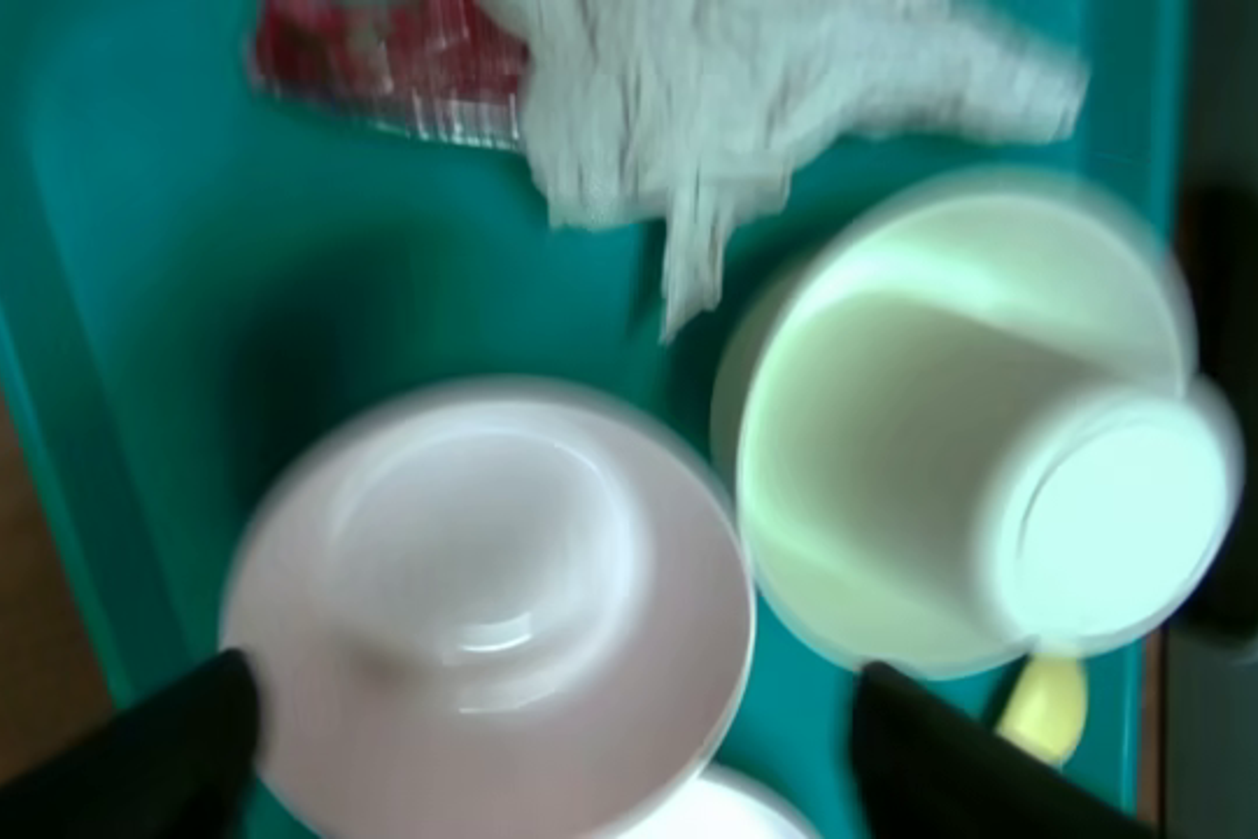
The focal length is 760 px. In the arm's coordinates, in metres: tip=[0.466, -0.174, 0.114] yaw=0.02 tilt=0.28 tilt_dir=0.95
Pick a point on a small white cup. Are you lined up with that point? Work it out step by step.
Small white cup: pixel (1070, 488)
Going straight down, the gripper lands at: (482, 454)
Error right in the picture ≈ 0.100 m
Error up in the picture ≈ 0.012 m, ignoring height (the point only appears below the landing spot because of the viewpoint)
Picture right, in the arm's axes = (cos(yaw), sin(yaw)) = (cos(0.02), sin(0.02)) = (1.000, 0.020)
Picture up, in the arm's axes = (-sin(yaw), cos(yaw)) = (-0.020, 1.000)
Move = error right × picture right + error up × picture up = 0.100 × (1.000, 0.020) + 0.012 × (-0.020, 1.000) = (0.100, 0.014) m
New position = tip + move = (0.466, -0.174) + (0.100, 0.014) = (0.566, -0.160) m
Distance to move = √(0.100² + 0.014²) = 0.101 m
Lined up (within 0.02 m)? 0.101 ≥ 0.02, so no
